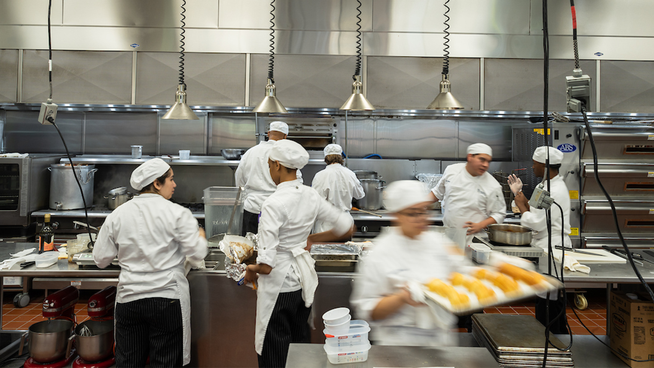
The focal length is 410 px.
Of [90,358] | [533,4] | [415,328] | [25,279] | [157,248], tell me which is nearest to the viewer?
[415,328]

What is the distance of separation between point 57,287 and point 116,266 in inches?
85.8

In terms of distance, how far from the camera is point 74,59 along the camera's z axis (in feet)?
16.1

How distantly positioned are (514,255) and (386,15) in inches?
139

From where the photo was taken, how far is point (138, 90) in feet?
16.2

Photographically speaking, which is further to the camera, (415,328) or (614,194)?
(614,194)

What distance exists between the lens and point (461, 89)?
4984mm

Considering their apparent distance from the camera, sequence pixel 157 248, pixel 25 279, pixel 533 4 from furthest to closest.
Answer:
1. pixel 533 4
2. pixel 25 279
3. pixel 157 248

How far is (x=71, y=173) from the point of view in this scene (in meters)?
4.65

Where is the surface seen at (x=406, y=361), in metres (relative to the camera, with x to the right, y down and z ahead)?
(0.31, 0.69, 1.59)

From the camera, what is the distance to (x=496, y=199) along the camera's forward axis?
3.56 m

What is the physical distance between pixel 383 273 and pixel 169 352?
1.53 meters

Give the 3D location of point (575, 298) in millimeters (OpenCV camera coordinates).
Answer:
(2251, 1037, 3691)

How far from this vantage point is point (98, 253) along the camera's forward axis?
7.49 feet

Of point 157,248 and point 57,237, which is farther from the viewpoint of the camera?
point 57,237

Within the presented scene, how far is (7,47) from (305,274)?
16.5 feet

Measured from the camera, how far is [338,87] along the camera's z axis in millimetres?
4992

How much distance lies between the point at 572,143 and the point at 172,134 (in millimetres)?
4863

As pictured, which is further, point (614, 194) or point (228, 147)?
point (228, 147)

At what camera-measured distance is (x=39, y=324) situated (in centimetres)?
284

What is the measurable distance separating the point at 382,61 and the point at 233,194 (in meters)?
2.82

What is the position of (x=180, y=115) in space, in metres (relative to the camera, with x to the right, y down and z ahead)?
(-1.24, -0.58, 3.45)

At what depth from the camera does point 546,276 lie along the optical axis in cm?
174
